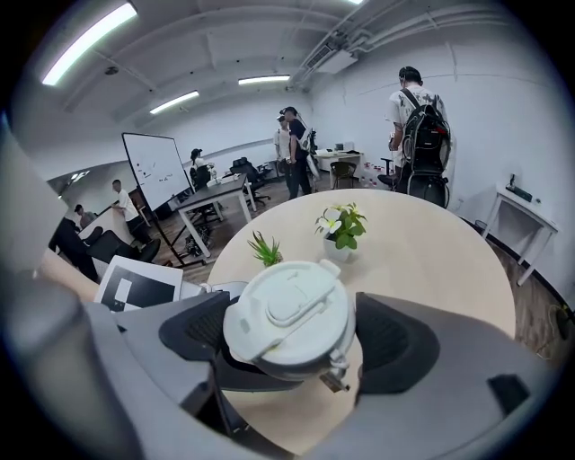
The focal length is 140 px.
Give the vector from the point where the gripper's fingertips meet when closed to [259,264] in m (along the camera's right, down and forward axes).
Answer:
(-0.082, 0.056, 0.271)

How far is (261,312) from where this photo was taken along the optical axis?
0.242ft

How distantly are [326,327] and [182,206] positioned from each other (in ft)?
5.306

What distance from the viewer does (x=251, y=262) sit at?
389 mm

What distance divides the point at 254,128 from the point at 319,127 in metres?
1.916

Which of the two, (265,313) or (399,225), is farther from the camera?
(399,225)

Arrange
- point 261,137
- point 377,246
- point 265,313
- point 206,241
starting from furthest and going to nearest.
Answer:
point 261,137
point 206,241
point 377,246
point 265,313

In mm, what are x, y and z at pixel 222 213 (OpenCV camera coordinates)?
(-1454, -292, 2730)

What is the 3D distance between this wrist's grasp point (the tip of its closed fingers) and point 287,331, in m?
0.044

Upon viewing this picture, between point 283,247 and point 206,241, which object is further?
point 206,241

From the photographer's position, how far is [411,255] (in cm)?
29.1

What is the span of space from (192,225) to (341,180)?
9.147 feet

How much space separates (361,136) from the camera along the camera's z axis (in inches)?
95.47

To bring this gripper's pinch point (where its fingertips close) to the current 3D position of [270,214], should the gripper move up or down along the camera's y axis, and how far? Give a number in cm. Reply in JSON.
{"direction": "up", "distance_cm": 11.4}

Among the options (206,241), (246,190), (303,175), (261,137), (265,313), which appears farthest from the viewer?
(261,137)

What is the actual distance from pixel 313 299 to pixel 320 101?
4743 millimetres

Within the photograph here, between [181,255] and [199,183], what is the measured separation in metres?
1.273

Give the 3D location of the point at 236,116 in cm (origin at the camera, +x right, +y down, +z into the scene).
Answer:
(-148.3, -308.5, 301.4)

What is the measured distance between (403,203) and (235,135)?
4.232 m

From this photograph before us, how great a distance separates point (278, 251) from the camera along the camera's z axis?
0.414 meters

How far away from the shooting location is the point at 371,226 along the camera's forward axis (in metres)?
0.429

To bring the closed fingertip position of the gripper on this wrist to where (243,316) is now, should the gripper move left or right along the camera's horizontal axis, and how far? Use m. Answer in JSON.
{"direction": "left", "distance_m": 0.024}

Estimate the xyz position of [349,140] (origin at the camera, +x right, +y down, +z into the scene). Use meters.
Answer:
(1.421, -2.051, 2.747)

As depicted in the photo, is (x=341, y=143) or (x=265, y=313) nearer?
(x=265, y=313)

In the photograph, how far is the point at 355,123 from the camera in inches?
95.12

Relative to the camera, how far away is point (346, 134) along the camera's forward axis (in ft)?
9.068

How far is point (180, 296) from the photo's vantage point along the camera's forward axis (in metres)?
0.083
